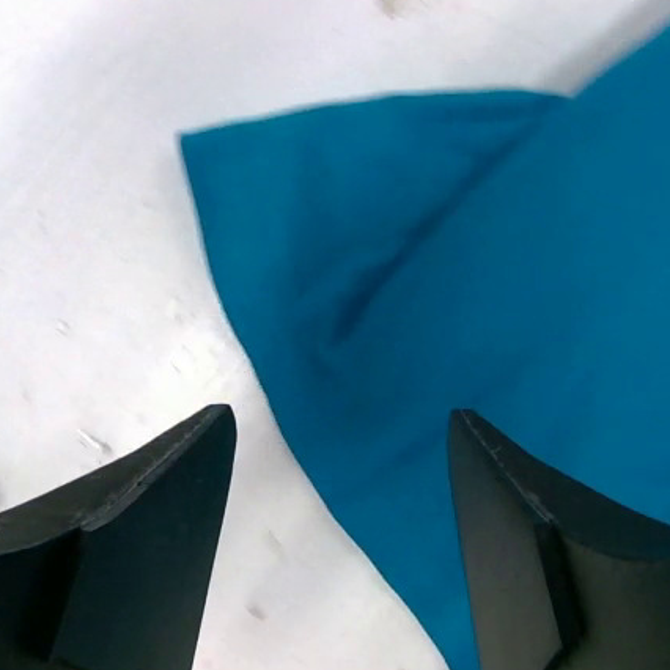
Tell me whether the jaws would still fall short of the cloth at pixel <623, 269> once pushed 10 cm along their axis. no
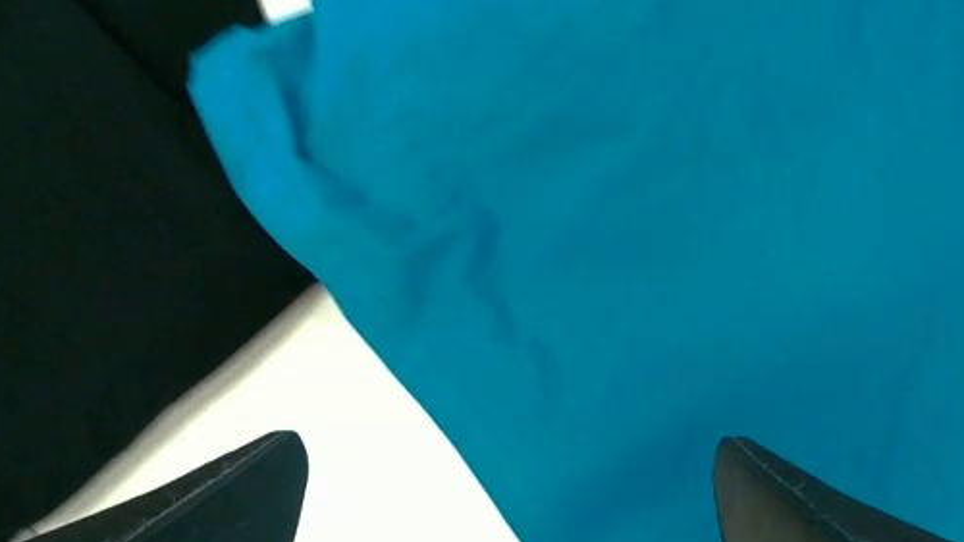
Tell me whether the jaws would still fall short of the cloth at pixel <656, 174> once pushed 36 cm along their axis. no
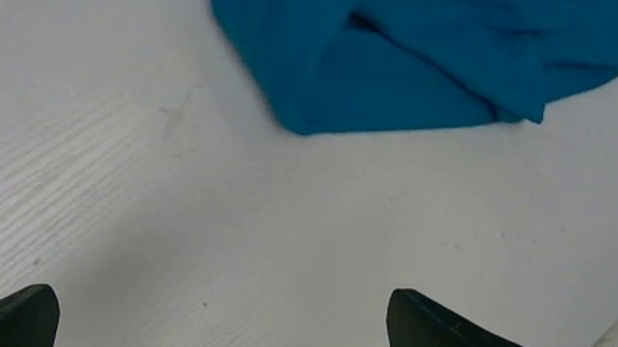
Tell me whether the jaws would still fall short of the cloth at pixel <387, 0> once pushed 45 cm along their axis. no
